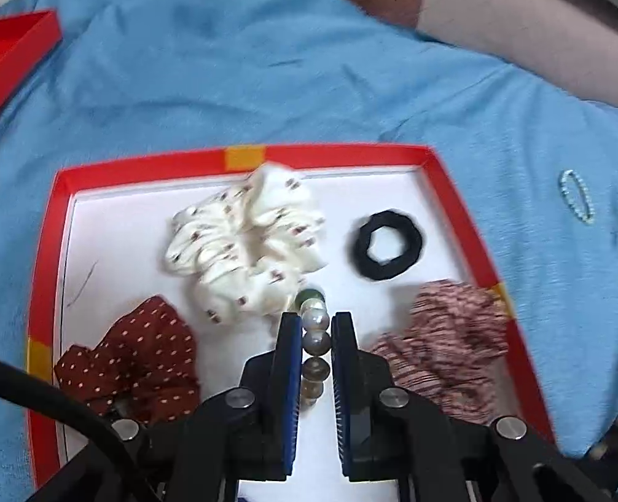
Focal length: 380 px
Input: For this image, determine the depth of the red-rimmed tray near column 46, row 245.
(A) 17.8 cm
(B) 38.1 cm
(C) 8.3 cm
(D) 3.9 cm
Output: A
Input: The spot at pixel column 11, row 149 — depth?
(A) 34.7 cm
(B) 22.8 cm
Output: B
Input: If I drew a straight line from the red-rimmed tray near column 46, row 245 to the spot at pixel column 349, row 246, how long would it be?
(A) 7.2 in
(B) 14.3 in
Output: A
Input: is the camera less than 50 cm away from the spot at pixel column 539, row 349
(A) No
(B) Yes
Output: B
